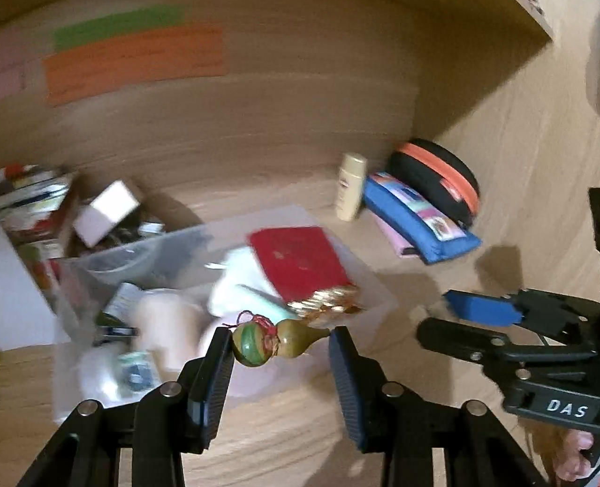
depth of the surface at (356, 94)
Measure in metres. 0.371
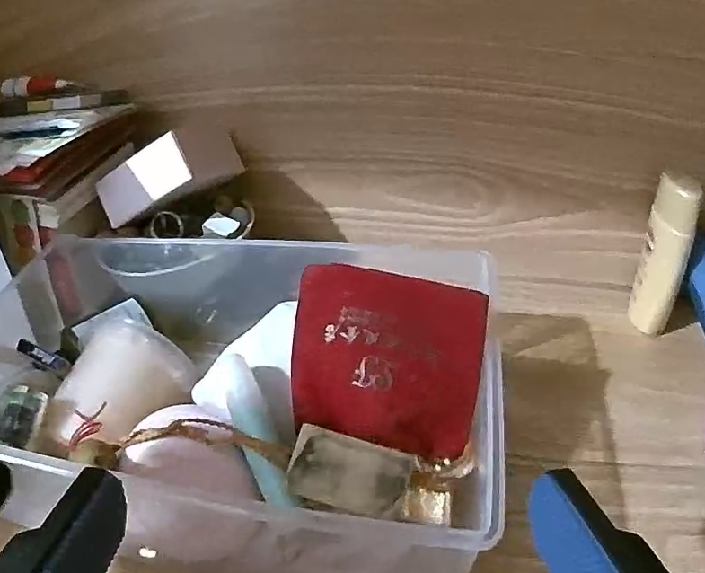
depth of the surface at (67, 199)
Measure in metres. 0.313
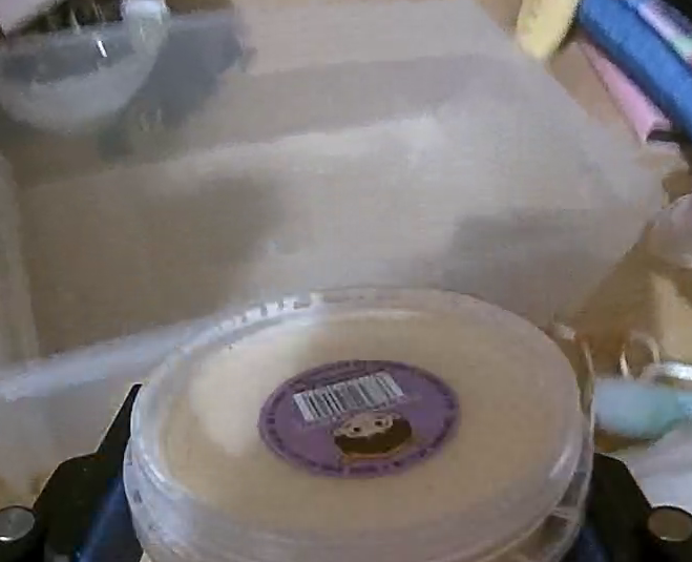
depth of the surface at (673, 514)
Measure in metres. 0.075
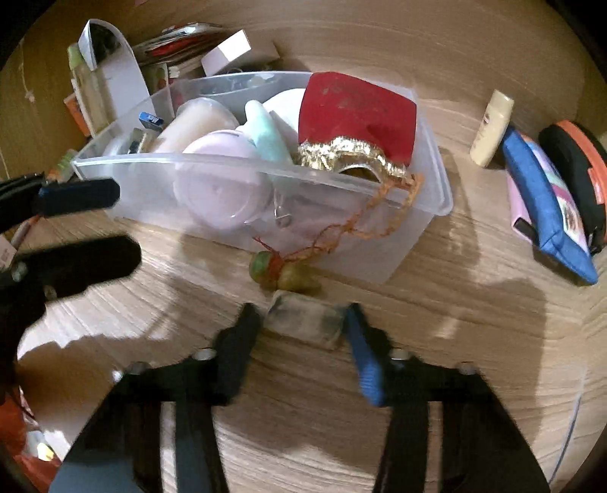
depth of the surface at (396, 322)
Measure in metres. 0.122
